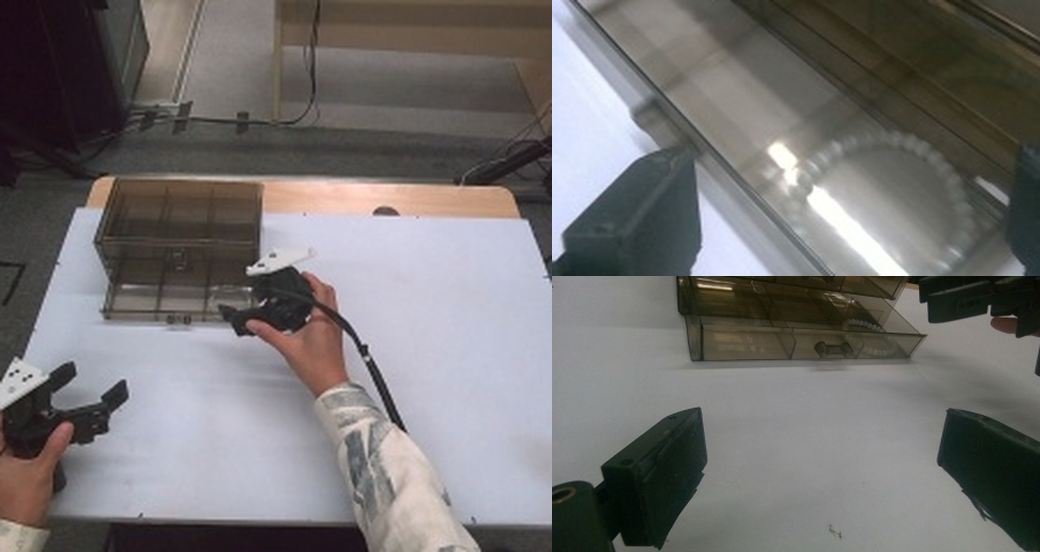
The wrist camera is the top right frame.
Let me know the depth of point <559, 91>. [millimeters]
221 mm, roughly.
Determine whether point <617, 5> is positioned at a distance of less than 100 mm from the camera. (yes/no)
No
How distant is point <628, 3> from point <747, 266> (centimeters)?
It comes to 16.3 cm.
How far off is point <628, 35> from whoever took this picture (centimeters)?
23.7 cm.
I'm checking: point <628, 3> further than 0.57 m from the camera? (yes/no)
No
